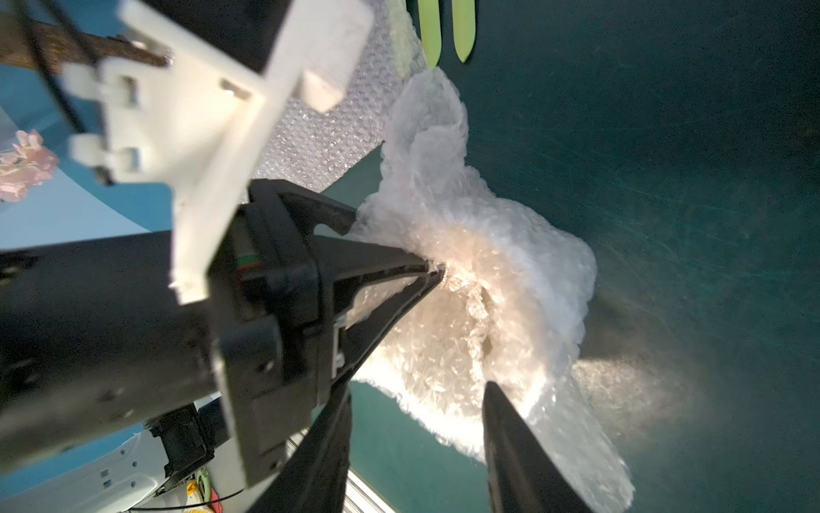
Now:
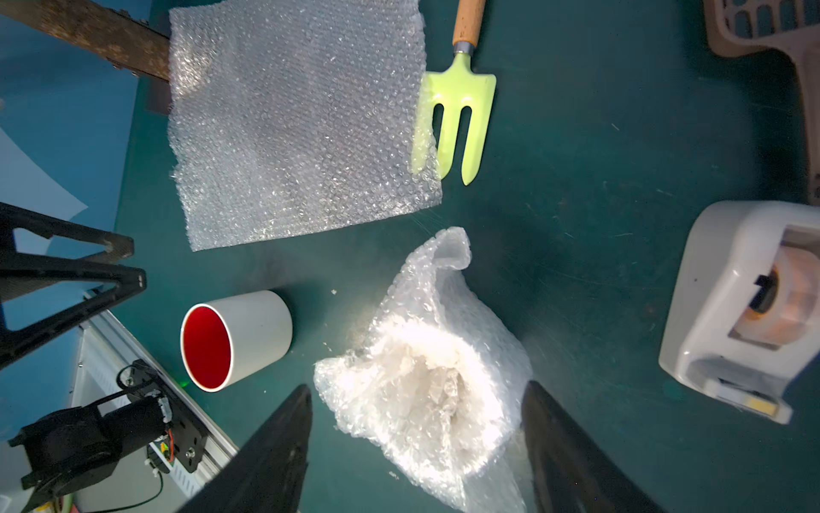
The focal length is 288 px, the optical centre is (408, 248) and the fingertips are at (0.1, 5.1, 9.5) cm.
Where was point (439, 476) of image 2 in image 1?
[472, 424]
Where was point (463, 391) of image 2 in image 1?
[491, 307]
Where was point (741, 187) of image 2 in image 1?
out of view
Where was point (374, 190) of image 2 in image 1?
[362, 115]
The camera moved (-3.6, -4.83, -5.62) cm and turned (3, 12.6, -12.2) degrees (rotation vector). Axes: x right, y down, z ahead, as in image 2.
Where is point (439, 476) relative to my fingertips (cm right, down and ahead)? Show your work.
Match in image 1: (472, 424)
Lens distortion: small
With the camera's turn undone = (472, 424) rotated by (-3, -12.6, 12.2) degrees = (368, 447)
Shift in x = 368 − 439 = -71 px
Pixels from centre = 368 − 408 = -40 px
Depth = (focal length × move right − pixels from centre × move ahead) ÷ shift = (288 × (-3.6) − (-40) × (-5.62)) ÷ (-71) = (-1036.8 − 224.8) ÷ (-71) = -1261.6 ÷ (-71) = 17.8 cm
Right of the camera ≈ 1.9 cm
Down from the camera ≈ 13.2 cm
From the fingertips = (right, down, depth) − fingertips = (1.9, 13.2, 17.8) − (0.1, 5.1, 9.5) = (1.8, 8.1, 8.3) cm
Between the fingers? no
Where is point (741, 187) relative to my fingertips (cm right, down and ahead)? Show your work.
Match in image 1: out of view, so can't triangulate
Depth by eye ≈ 19.4 cm
Right of the camera ≈ 22.5 cm
Down from the camera ≈ -3.8 cm
From the fingertips = (right, down, depth) − fingertips = (22.5, -3.8, 19.4) − (0.1, 5.1, 9.5) = (22.4, -8.9, 9.9) cm
Between the fingers? no
